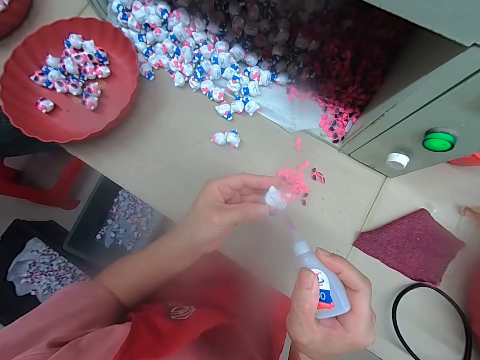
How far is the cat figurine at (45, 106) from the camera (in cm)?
39.0
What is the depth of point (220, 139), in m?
0.366
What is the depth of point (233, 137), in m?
0.367
